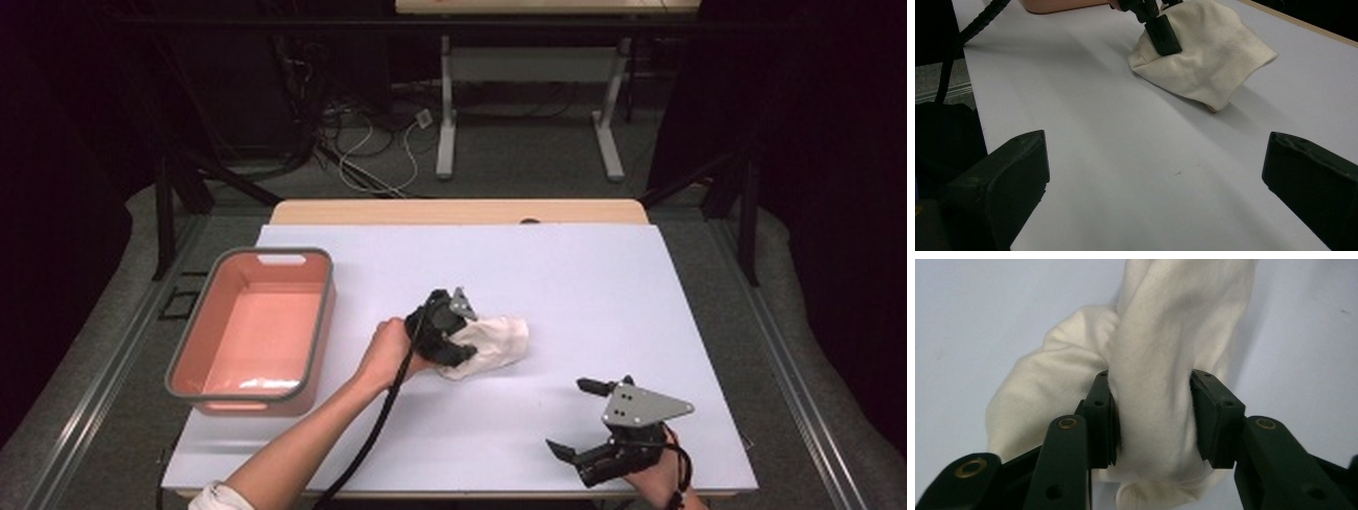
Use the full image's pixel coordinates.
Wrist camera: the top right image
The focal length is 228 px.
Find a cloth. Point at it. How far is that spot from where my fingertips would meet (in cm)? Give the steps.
Where the fingertips would meet: pixel (1154, 138), depth ≈ 11.2 cm
Cloth: pixel (1206, 58), depth ≈ 20.7 cm
Ahead = object depth - fingertip depth = 20.7 - 11.2 = 9.5 cm
Right of the fingertips ≈ 5.6 cm
Down from the fingertips ≈ -6.8 cm
Distance = sqrt(ahead^2 + right^2 + down^2) = sqrt(9.5^2 + 5.6^2 + (-6.8)^2) = 13.0 cm
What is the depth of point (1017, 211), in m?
0.068
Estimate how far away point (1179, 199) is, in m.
0.165
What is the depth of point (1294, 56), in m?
0.320
